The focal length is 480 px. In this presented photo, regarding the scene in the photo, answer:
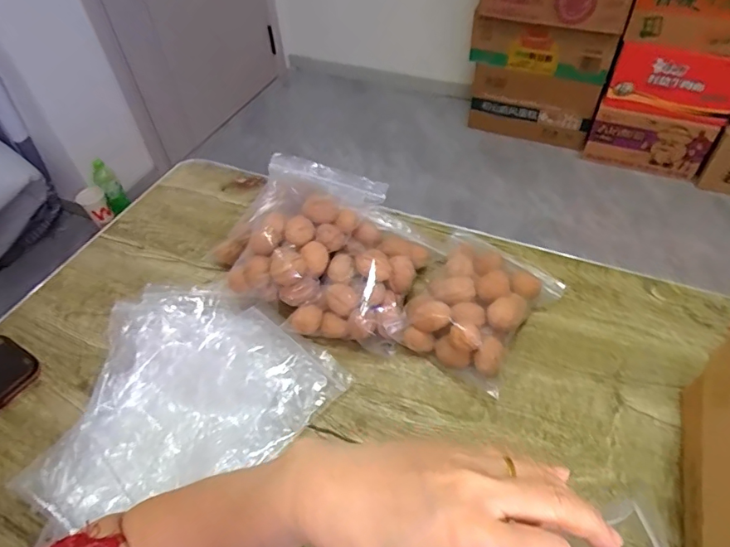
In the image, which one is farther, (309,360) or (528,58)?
(528,58)

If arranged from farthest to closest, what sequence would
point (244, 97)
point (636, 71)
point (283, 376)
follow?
point (244, 97) > point (636, 71) > point (283, 376)

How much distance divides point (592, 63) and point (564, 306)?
1.33 meters

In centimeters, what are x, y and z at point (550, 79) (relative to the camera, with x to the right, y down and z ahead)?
(62.7, -65.5, 163.9)

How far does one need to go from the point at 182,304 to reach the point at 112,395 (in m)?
0.11

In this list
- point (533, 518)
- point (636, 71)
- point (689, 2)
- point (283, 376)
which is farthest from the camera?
point (636, 71)

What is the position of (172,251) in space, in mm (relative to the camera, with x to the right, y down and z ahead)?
(-252, -29, 632)

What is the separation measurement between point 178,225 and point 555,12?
1390 millimetres

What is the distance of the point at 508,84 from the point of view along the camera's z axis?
5.543ft

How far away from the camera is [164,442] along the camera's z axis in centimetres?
45.0

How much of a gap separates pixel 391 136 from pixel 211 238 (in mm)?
1396

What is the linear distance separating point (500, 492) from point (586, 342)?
1.101 ft

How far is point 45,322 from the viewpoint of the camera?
55.4cm

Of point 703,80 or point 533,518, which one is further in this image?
point 703,80

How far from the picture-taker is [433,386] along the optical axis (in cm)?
49.3

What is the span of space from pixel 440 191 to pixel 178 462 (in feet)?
4.57

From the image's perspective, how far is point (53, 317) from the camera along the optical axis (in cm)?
55.5

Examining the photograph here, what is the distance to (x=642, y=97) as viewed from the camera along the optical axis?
1539mm

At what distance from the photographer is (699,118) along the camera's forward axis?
4.916 feet

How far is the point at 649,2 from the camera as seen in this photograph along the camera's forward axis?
54.39 inches

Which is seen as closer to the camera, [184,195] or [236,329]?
[236,329]

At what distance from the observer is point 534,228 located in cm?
155.0

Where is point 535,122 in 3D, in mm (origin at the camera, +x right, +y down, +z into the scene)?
(612, -544, 1741)
